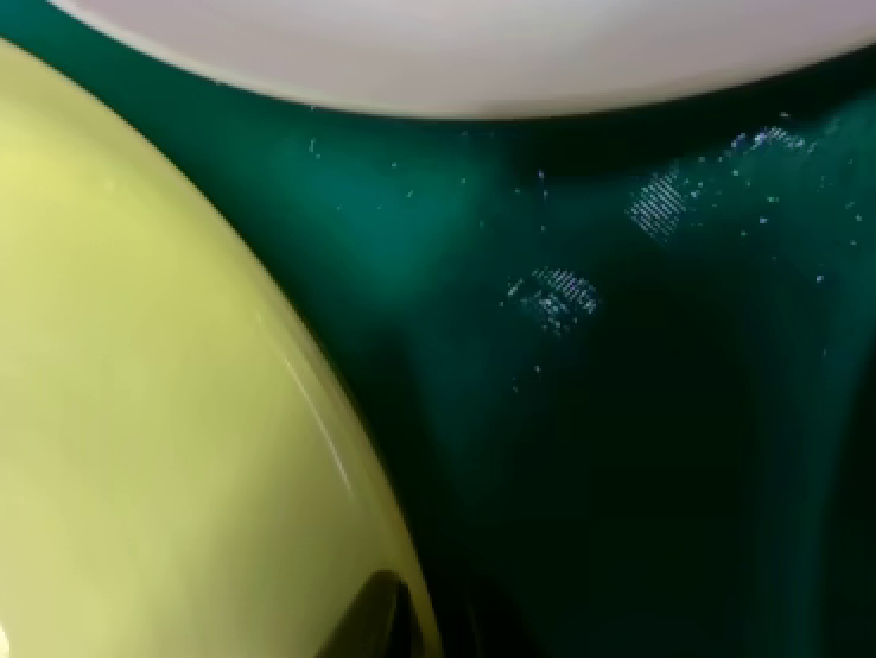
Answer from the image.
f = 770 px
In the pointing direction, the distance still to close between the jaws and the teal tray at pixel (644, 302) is 0.01 meters.
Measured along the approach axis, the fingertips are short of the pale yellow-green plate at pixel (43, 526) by 0.02 meters.
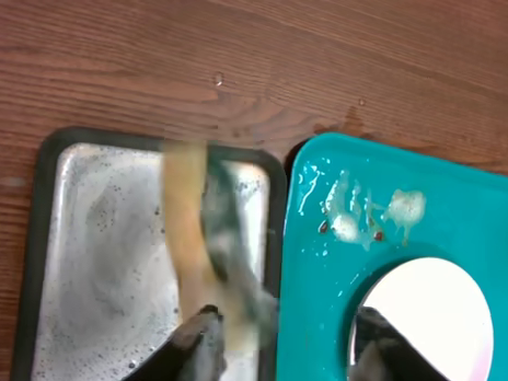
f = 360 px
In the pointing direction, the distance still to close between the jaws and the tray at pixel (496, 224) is 0.31 meters.
